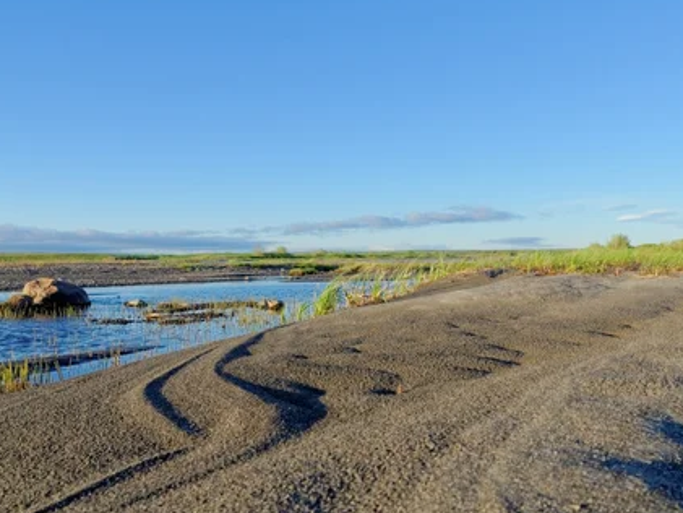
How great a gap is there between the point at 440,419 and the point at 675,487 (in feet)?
3.74

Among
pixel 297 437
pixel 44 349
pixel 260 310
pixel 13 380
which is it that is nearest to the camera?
pixel 297 437

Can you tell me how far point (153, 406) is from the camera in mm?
3642

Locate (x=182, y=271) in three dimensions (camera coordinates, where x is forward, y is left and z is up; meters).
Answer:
(39.08, 9.61, -0.96)

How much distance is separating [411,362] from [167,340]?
726 cm

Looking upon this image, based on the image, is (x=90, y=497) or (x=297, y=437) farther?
(x=297, y=437)

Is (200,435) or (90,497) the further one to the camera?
(200,435)

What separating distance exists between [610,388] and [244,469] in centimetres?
198

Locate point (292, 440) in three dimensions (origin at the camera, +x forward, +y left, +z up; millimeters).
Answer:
(2839, 216, -825)

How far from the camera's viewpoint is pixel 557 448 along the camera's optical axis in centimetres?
229

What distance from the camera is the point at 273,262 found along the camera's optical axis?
2026 inches

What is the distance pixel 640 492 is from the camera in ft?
5.93

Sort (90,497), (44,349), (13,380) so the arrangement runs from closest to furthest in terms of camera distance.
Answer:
(90,497)
(13,380)
(44,349)

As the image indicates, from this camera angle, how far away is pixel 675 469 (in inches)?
80.7

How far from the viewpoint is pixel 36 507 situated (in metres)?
2.29

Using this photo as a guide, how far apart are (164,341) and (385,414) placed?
8201 millimetres

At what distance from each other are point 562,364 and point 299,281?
27002mm

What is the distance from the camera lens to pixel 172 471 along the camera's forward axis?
252cm

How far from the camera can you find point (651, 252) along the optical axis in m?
16.1

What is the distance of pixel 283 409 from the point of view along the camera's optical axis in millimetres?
3343

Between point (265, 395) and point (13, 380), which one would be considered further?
point (13, 380)

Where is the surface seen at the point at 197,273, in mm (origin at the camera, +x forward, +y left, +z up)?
(37101, 8290, -1003)

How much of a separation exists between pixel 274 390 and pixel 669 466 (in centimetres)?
241
